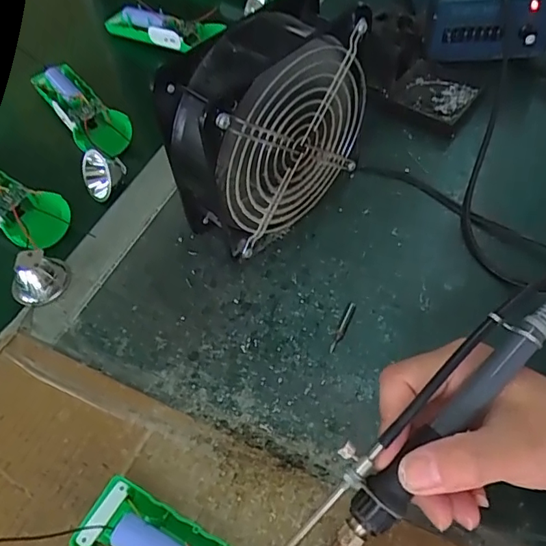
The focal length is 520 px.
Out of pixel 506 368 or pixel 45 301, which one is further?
pixel 45 301

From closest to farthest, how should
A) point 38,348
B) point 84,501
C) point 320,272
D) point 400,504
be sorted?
1. point 400,504
2. point 84,501
3. point 38,348
4. point 320,272

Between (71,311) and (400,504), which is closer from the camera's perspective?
(400,504)

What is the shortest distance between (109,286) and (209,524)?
18.0 centimetres

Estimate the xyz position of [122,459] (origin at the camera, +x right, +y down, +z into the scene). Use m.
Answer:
(-0.090, 0.112, 0.311)

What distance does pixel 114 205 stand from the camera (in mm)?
416

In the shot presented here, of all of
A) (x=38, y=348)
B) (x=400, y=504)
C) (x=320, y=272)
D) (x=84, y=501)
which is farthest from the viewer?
(x=320, y=272)

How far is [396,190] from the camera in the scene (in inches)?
16.58

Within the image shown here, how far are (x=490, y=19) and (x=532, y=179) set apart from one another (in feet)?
0.476

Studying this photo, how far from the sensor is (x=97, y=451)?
313 millimetres

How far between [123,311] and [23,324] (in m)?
0.067

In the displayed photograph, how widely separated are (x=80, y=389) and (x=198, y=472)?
95 mm

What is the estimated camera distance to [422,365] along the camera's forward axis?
0.241 metres

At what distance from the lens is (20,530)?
11.35 inches

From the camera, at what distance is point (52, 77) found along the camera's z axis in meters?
0.461

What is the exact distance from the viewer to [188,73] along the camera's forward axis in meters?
0.296

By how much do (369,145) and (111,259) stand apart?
8.94 inches

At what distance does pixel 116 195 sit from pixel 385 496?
0.303 metres

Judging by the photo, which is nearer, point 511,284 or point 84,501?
point 84,501

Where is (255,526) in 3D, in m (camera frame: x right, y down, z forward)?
(-0.010, 0.140, 0.288)

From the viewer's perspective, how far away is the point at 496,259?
15.12 inches

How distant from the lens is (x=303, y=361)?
13.73 inches

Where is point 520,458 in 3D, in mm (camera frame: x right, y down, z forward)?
(101, 76, 213)
